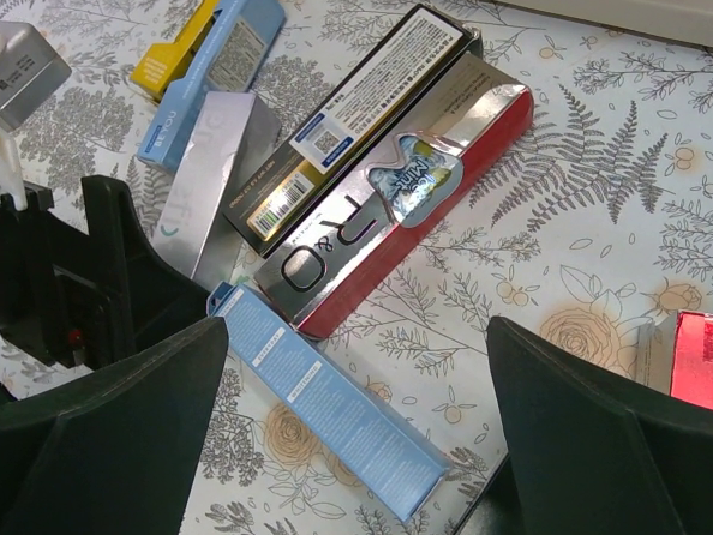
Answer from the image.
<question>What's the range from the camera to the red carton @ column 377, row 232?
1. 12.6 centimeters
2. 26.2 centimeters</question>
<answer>2</answer>
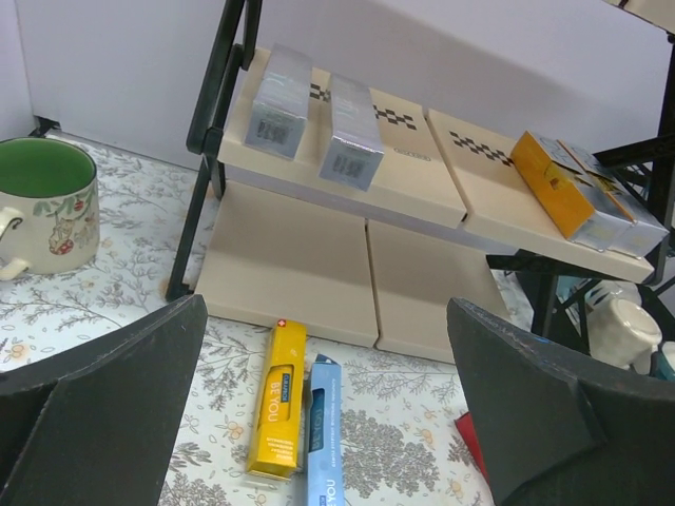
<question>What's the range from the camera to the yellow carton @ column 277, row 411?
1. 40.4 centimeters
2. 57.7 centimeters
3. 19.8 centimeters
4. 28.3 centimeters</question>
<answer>1</answer>
